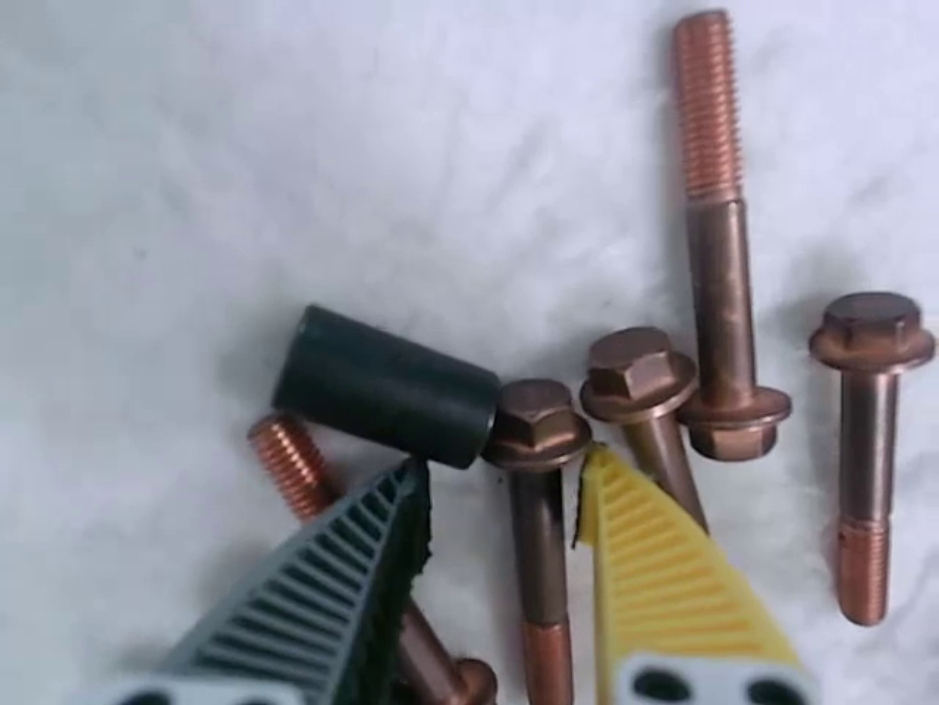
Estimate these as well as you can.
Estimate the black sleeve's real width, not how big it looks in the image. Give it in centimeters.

1.9 centimetres

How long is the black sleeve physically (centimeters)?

3.6 centimetres

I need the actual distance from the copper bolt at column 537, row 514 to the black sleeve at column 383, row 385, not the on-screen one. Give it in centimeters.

4.1 centimetres

